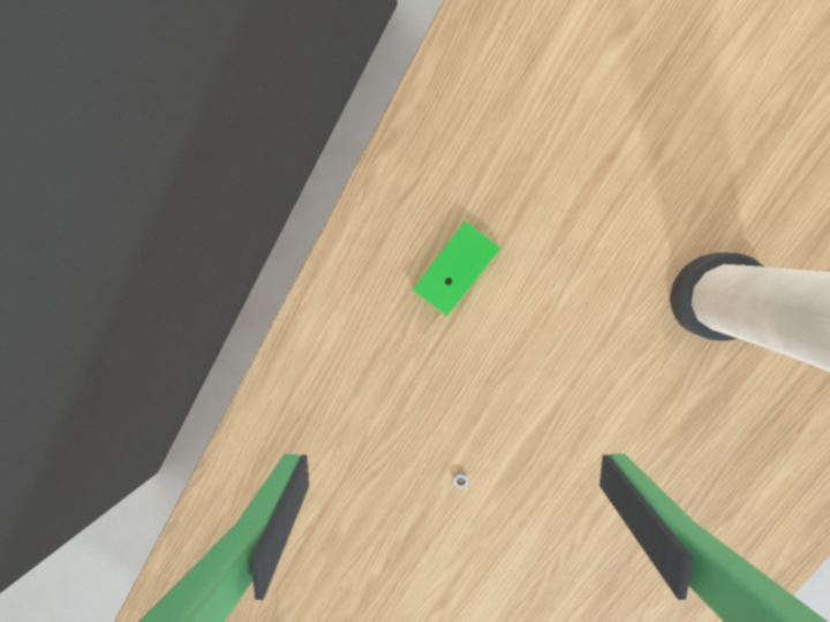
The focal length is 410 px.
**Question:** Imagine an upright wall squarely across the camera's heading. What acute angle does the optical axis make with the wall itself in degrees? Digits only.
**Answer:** 10

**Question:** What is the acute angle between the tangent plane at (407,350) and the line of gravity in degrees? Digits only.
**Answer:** 90

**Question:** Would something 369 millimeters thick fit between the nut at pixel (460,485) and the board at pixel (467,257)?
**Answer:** no

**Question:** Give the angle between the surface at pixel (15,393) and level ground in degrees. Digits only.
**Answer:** 90

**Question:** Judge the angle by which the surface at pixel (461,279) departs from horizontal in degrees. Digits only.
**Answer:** 0

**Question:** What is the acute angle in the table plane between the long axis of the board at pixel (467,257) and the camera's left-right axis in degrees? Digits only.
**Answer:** 53

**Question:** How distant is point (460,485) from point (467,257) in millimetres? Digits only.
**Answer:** 265

